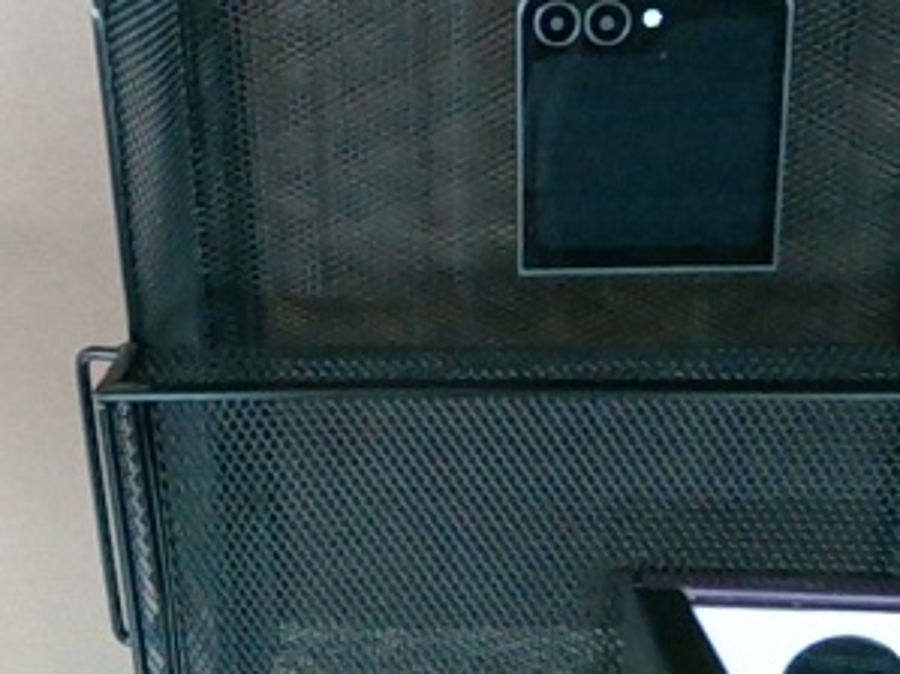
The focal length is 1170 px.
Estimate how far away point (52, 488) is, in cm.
46.1
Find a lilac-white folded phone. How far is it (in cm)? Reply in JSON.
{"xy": [814, 669], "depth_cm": 29.1}
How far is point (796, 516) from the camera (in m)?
0.43
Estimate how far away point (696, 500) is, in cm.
43.5
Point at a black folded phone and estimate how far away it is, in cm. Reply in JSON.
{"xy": [654, 127], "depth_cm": 31.1}
